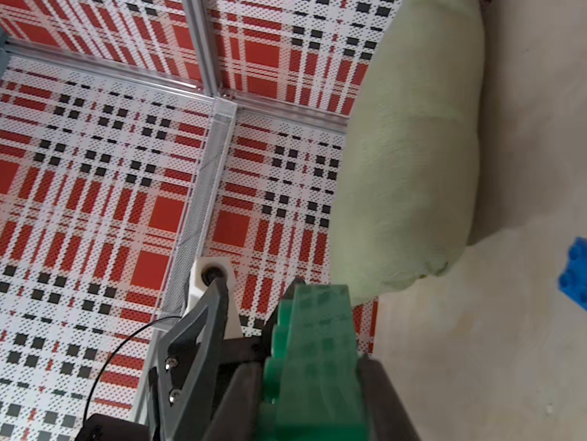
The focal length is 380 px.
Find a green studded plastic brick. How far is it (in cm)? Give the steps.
Position in the image: (310, 426)
Opposite edges: (262, 403), (362, 402)
Apparent size = √((362 − 262)² + (403 − 402)²) = 100 px
Real size ≈ 2.1 cm
Distance = focal length × real size ÷ apparent size = 380 × 2.1 ÷ 100 = 8.0 cm
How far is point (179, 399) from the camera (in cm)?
20.9
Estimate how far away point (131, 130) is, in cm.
87.9
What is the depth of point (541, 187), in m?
0.351
